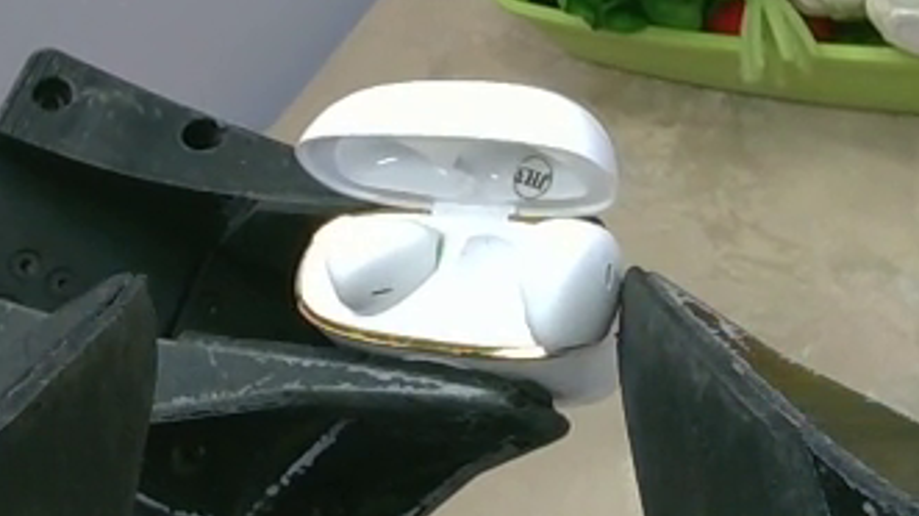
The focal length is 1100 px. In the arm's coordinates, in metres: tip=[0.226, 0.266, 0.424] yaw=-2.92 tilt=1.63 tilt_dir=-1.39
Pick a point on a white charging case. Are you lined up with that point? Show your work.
White charging case: at (484, 159)
Spot straight below the gripper: (442, 359)
Gap right in the image ≈ 0.015 m
Gap up in the image ≈ 0.022 m
Image right, in the arm's axes = (cos(yaw), sin(yaw)) = (cos(-2.92), sin(-2.92)) = (-0.976, -0.220)
Image up, in the arm's axes = (-sin(yaw), cos(yaw)) = (0.220, -0.976)
Move = gap right * image right + gap up * image up = 0.015 * (-0.976, -0.220) + 0.022 * (0.220, -0.976) = (-0.010, -0.025) m
Target = tip + move = (0.226, 0.266) + (-0.010, -0.025) = (0.216, 0.241) m
Distance to move = sqrt((-0.010)^2 + (-0.025)^2) = 0.027 m
Lined up (within 0.02 m)? 0.027 >= 0.02, so no
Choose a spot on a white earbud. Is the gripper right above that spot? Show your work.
White earbud: at (384, 256)
Spot straight below the gripper: (442, 359)
Gap right in the image ≈ -0.004 m
Gap up in the image ≈ 0.014 m
Image right, in the arm's axes = (cos(yaw), sin(yaw)) = (cos(-2.92), sin(-2.92)) = (-0.976, -0.220)
Image up, in the arm's axes = (-sin(yaw), cos(yaw)) = (0.220, -0.976)
Move = gap right * image right + gap up * image up = -0.004 * (-0.976, -0.220) + 0.014 * (0.220, -0.976) = (0.007, -0.013) m
Target = tip + move = (0.226, 0.266) + (0.007, -0.013) = (0.233, 0.253) m
Distance to move = sqrt(0.007^2 + (-0.013)^2) = 0.015 m
Lined up (within 0.02 m)? 0.015 < 0.02, so yes
